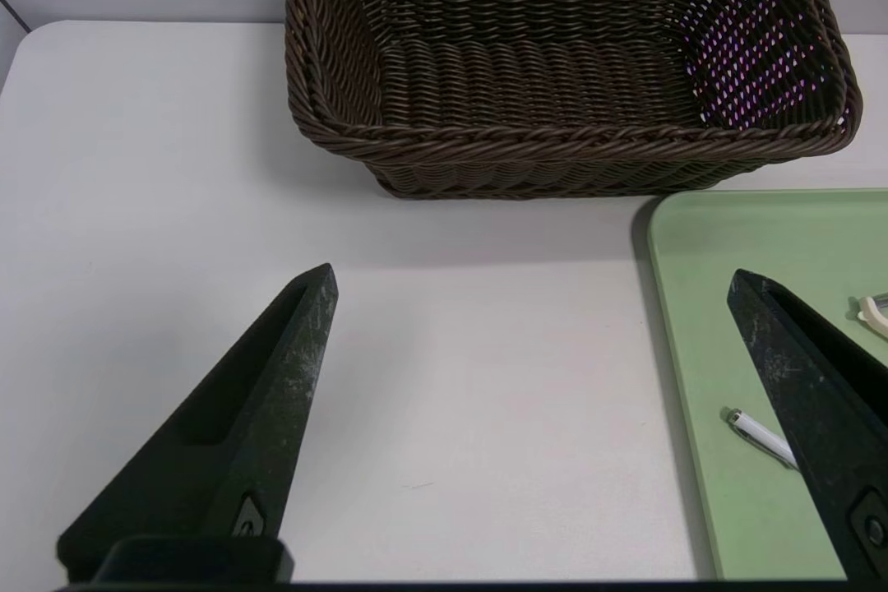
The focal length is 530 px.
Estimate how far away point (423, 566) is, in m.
0.266
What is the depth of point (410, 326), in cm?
31.4
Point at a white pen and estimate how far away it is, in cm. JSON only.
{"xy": [748, 428], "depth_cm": 29.5}
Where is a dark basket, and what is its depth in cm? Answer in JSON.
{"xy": [514, 99], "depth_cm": 37.2}
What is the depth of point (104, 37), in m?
0.382
